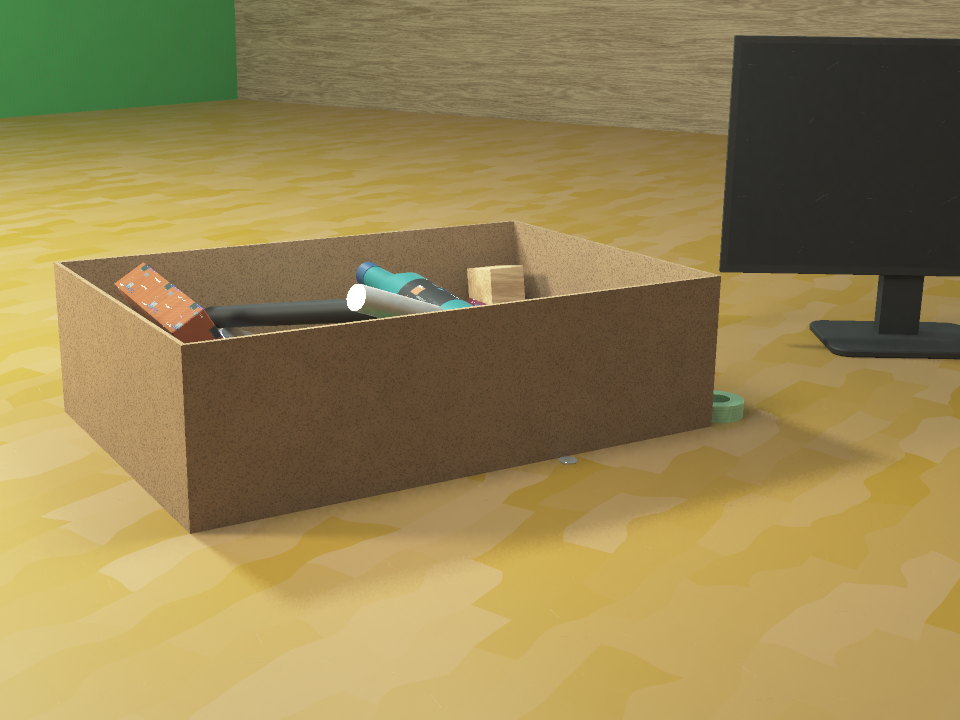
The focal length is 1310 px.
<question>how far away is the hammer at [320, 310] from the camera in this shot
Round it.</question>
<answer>1.4 m.</answer>
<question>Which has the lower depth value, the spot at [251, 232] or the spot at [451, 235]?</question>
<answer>The spot at [451, 235].</answer>
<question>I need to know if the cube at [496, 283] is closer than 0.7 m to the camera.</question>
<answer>No.</answer>
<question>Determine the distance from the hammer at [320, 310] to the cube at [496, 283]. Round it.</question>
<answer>0.3 m.</answer>
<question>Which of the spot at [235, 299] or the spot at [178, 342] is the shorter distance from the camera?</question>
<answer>The spot at [178, 342].</answer>
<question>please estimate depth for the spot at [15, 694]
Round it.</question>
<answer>0.9 m.</answer>
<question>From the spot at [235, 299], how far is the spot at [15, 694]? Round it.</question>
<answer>0.7 m.</answer>
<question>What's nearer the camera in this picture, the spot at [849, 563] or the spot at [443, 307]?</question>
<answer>The spot at [849, 563].</answer>
